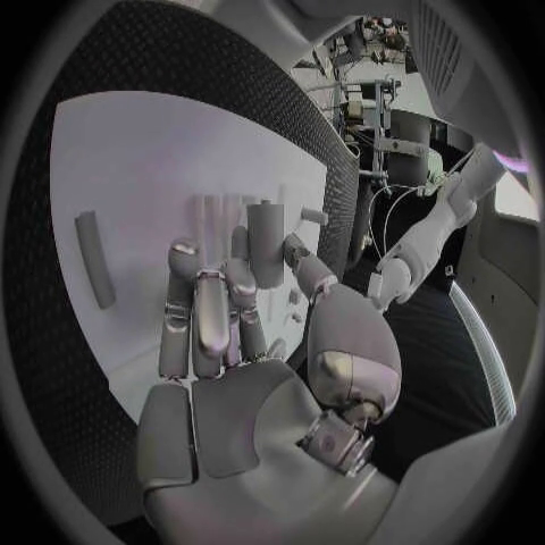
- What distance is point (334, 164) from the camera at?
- It's 0.318m away.
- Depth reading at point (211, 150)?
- Close to 0.111m.
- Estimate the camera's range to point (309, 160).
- It's 0.225m away.
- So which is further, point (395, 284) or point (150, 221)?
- Point (395, 284) is deeper.
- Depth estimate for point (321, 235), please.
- I'd estimate 0.346m.
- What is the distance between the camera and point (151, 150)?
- 0.076m.
